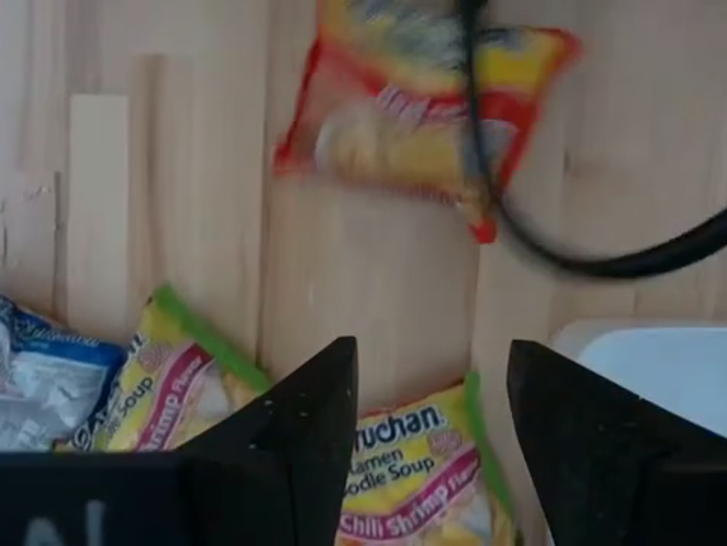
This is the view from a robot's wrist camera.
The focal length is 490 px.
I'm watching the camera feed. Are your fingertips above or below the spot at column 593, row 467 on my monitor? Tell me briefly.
The fingertips appear above the spot at column 593, row 467 in the photo.
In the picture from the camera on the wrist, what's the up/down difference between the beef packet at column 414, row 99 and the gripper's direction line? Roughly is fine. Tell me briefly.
It's 6cm up.
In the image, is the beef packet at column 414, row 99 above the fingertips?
Yes.
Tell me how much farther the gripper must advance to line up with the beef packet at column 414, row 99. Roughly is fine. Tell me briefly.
Approx. 22cm.
